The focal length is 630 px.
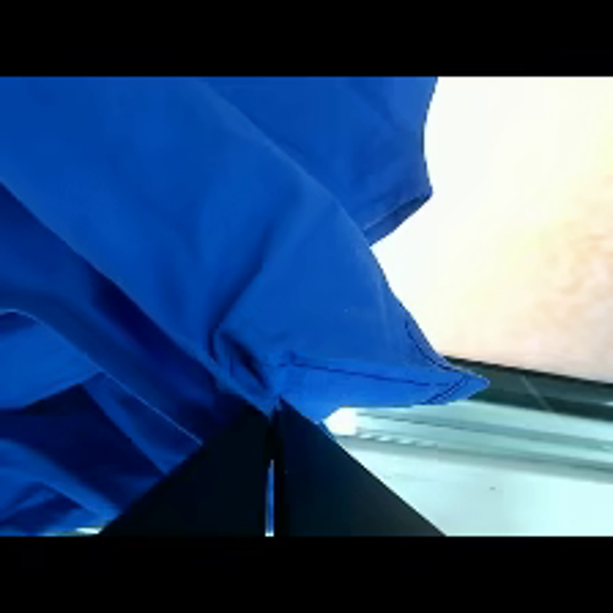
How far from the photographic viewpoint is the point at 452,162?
1.124 ft

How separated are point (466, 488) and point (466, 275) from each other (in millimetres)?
159

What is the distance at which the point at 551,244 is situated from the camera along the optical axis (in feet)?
1.205

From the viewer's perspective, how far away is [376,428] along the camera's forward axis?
41.9 cm

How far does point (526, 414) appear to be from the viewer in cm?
42.1

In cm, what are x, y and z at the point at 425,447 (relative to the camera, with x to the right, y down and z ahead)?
(10.8, 7.4, 42.6)

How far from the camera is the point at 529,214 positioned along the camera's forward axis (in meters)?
0.358

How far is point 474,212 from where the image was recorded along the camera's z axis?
0.356 meters

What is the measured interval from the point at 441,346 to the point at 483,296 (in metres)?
0.039

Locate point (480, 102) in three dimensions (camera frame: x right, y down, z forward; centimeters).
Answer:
(11.2, -12.3, 32.9)

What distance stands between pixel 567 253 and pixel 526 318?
4.5 cm

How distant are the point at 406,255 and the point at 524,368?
11.5 centimetres

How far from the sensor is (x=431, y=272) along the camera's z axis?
372 millimetres

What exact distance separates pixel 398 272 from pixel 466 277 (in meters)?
0.042

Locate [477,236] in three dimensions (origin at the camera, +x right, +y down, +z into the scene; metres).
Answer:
(0.122, -0.059, 0.363)

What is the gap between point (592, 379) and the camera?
0.411m

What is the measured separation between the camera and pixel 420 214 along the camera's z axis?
0.355 metres

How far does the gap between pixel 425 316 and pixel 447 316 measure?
1.4cm
